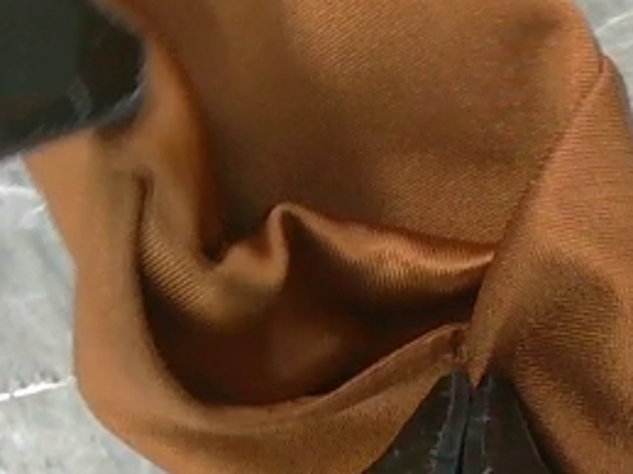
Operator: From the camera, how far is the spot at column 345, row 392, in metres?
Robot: Approximately 0.153 m
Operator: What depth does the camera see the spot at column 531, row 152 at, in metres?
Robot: Approximately 0.140 m
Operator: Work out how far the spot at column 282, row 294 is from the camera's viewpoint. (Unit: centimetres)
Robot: Approximately 15.6 cm
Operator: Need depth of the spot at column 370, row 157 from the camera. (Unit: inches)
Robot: Approximately 5.9 in
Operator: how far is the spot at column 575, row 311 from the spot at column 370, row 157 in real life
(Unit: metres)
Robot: Approximately 0.040 m
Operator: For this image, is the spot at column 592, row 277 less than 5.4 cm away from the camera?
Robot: No
